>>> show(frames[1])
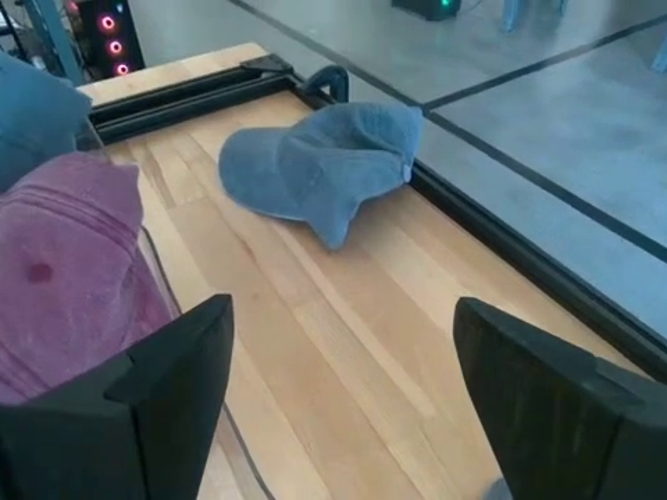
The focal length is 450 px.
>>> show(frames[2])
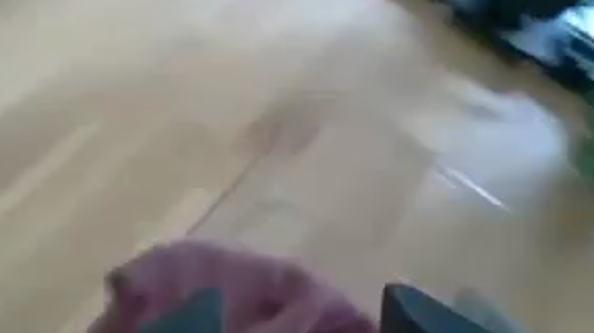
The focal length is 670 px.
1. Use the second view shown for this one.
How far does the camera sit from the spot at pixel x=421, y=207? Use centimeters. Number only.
56.4
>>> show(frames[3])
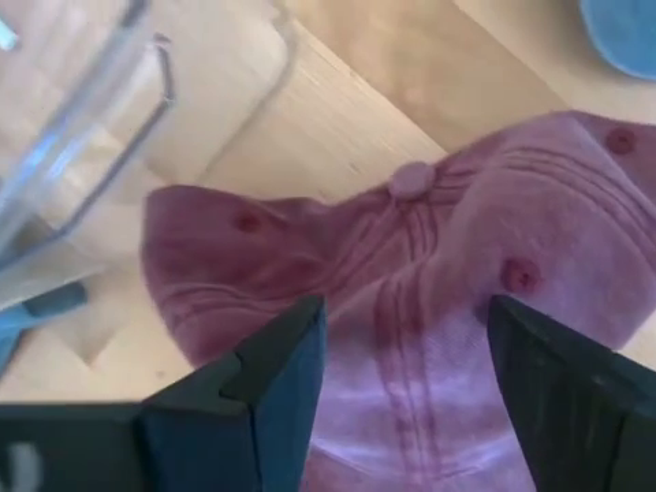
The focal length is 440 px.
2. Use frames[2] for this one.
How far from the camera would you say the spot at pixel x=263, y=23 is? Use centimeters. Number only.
63.7
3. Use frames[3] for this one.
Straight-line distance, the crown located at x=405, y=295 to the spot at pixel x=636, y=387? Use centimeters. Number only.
6.7
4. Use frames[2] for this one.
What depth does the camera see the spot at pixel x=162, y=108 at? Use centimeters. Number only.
53.6
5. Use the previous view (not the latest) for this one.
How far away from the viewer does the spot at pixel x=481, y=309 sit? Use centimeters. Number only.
52.0
